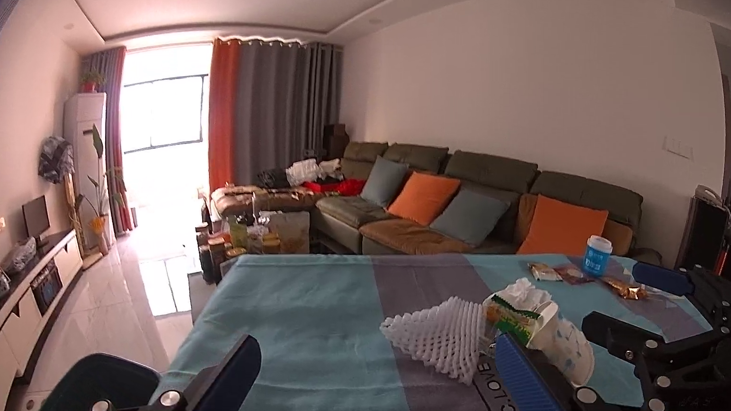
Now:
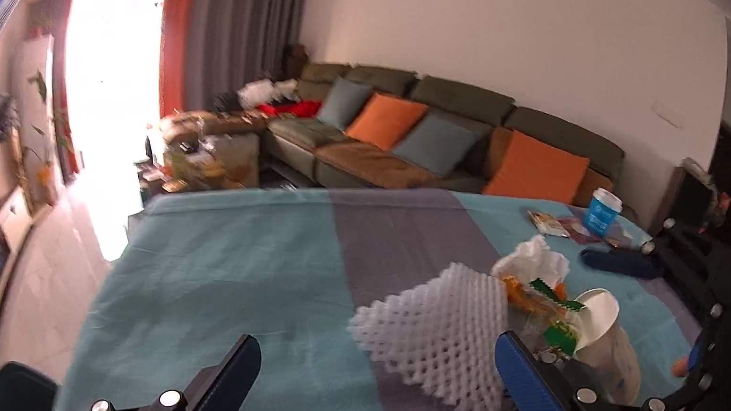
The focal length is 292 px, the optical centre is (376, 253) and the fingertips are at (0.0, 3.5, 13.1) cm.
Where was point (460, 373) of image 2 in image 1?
[447, 354]
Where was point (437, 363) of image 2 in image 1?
[433, 348]
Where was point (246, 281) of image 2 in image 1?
[317, 308]
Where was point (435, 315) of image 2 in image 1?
[434, 323]
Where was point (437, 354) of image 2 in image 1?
[434, 344]
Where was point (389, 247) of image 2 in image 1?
[411, 291]
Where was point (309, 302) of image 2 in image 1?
[358, 319]
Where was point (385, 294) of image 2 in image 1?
[403, 312]
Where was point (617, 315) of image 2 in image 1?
[556, 312]
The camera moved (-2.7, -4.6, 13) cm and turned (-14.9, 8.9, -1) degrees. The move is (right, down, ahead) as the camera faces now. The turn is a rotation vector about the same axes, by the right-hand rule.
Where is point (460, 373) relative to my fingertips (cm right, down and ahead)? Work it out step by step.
Match in image 1: (447, 354)
Lens distortion: small
Without the rotation = (447, 354) rotated by (14.9, -8.9, 1) degrees = (397, 274)
Shift in y = 274 − 373 = -99 px
Pixels from centre = 274 − 253 = 21 px
Depth = (focal length × move down − pixels from centre × move ahead) / shift = (292 × (-4.6) − 21 × 13) / (-99) = (-1343.2 − 273) / (-99) = -1616.2 / (-99) = 16.3 cm
Right of the camera ≈ 5.2 cm
Down from the camera ≈ 7.4 cm
From the fingertips = (right, down, depth) − fingertips = (5.2, 7.4, 16.3) − (0.0, 3.5, 13.1) = (5.2, 3.9, 3.2) cm
Is that point where the fingertips would close? no
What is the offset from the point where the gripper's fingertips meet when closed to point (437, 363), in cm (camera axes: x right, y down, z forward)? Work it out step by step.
Match in image 1: (433, 348)
Lens distortion: small
Without the rotation = (433, 348) rotated by (14.9, -8.9, 1) degrees = (384, 268)
Shift in y = 268 − 363 = -95 px
Pixels from centre = 268 − 253 = 15 px
Depth = (focal length × move down − pixels from centre × move ahead) / shift = (292 × (-4.6) − 15 × 13) / (-95) = (-1343.2 − 195) / (-95) = -1538.2 / (-95) = 16.2 cm
Right of the camera ≈ 3.6 cm
Down from the camera ≈ 6.5 cm
From the fingertips = (right, down, depth) − fingertips = (3.6, 6.5, 16.2) − (0.0, 3.5, 13.1) = (3.6, 3.0, 3.1) cm
Is that point where the fingertips would close? no
